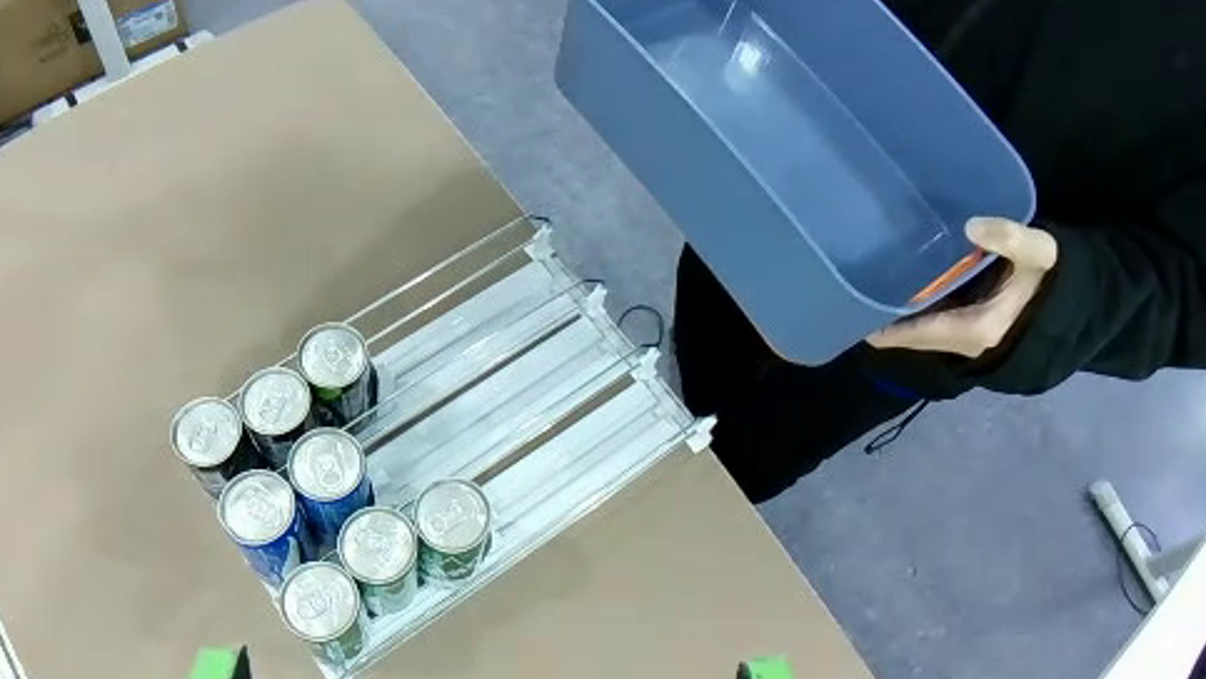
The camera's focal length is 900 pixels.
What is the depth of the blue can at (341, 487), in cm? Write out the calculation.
True size ≈ 4.6 cm
Edges: (300, 497), (368, 481)
Apparent size = √((368 - 300)² + (497 - 481)²) = 70 px
Distance from the camera = focal length · true size / apparent size = 900 · 4.6 / 70 = 59.1 cm
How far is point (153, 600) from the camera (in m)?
0.690
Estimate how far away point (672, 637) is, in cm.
69.9
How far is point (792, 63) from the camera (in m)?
0.583
